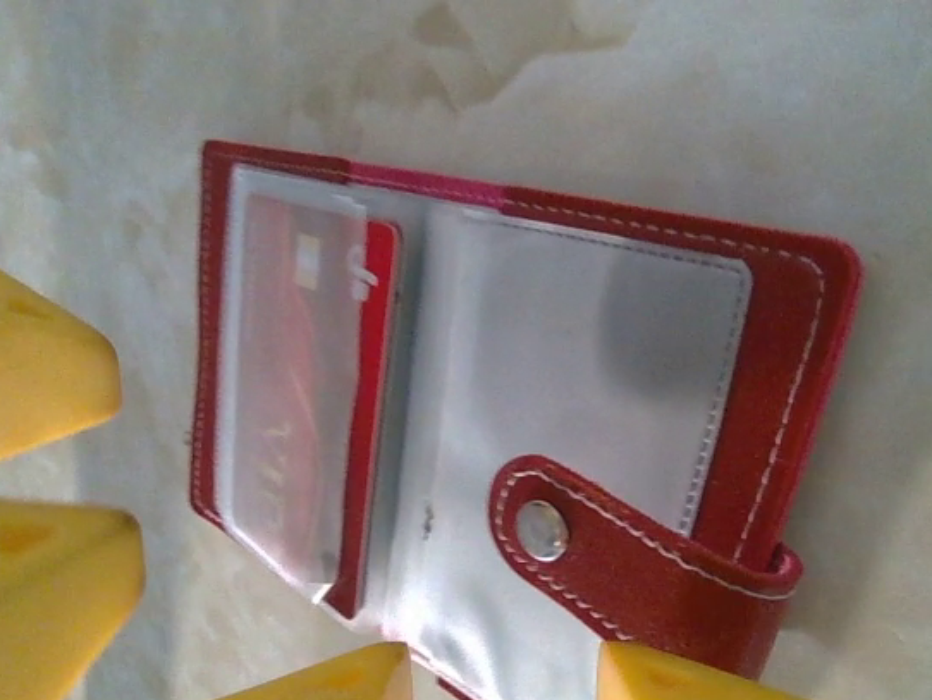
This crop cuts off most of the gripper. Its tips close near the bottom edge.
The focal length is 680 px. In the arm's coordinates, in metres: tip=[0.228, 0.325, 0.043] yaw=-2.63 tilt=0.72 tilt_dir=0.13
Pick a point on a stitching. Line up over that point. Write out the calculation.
Stitching: pixel (650, 542)
Where the gripper would land: (564, 633)
Gap right in the picture ≈ 0.013 m
Gap up in the picture ≈ 0.018 m
Picture right, in the arm's axes = (cos(yaw), sin(yaw)) = (cos(-2.63), sin(-2.63)) = (-0.872, -0.490)
Picture up, in the arm's axes = (-sin(yaw), cos(yaw)) = (0.490, -0.872)
Move = gap right · picture right + gap up · picture up = 0.013 · (-0.872, -0.490) + 0.018 · (0.490, -0.872) = (-0.003, -0.022) m
Target = tip + move = (0.228, 0.325) + (-0.003, -0.022) = (0.225, 0.303) m
Length of the move = √((-0.003)² + (-0.022)²) = 0.022 m
Lined up before moving (within 0.02 m)? 0.022 ≥ 0.02, so no
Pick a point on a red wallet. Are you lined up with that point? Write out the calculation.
Red wallet: pixel (506, 420)
Where the gripper would land: (564, 633)
Gap right in the picture ≈ -0.024 m
Gap up in the picture ≈ 0.028 m
Picture right, in the arm's axes = (cos(yaw), sin(yaw)) = (cos(-2.63), sin(-2.63)) = (-0.872, -0.490)
Picture up, in the arm's axes = (-sin(yaw), cos(yaw)) = (0.490, -0.872)
Move = gap right · picture right + gap up · picture up = -0.024 · (-0.872, -0.490) + 0.028 · (0.490, -0.872) = (0.035, -0.013) m
Target = tip + move = (0.228, 0.325) + (0.035, -0.013) = (0.263, 0.312) m
Length of the move = √(0.035² + (-0.013)²) = 0.037 m
Lined up (within 0.02 m)? 0.037 ≥ 0.02, so no
